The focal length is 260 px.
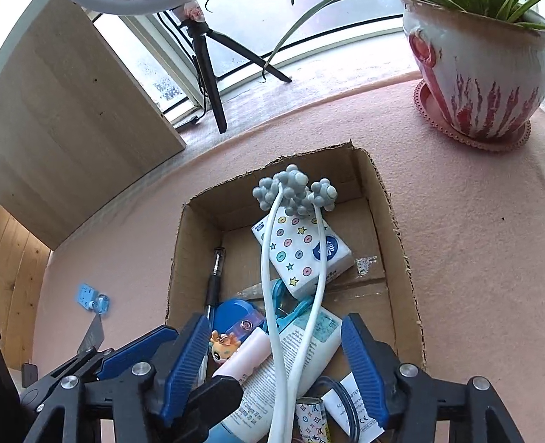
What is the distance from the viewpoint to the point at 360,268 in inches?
7.82

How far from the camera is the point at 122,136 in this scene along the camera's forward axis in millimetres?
396

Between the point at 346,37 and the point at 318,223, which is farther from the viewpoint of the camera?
the point at 346,37

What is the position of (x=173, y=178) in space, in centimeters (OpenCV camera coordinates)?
(-15.5, -7.1, 39.1)

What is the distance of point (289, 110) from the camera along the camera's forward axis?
0.361 meters

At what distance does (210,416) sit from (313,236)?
145 millimetres

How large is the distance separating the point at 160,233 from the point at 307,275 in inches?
9.50

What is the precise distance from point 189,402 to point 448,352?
17.5cm

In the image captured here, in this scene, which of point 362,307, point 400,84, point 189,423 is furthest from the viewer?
point 400,84

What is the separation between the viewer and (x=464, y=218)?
7.20 inches

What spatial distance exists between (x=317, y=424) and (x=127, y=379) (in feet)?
0.410

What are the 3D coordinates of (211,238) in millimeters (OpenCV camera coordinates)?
(-61, 16, 258)

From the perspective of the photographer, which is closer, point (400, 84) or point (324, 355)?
point (324, 355)

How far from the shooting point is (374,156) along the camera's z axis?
0.834ft

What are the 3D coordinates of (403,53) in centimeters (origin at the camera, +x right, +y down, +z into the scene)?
(21.7, -29.3, 33.9)

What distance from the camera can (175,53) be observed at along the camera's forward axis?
0.381 meters

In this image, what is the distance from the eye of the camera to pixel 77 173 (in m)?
0.427

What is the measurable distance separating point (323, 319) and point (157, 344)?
0.115 m

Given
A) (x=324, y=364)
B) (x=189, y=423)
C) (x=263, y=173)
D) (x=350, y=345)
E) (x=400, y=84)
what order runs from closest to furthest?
(x=189, y=423) < (x=350, y=345) < (x=324, y=364) < (x=263, y=173) < (x=400, y=84)

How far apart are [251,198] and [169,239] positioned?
14.8 centimetres

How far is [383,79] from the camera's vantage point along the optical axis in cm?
31.4

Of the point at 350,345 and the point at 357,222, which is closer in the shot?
the point at 350,345

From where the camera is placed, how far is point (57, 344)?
1.168 ft
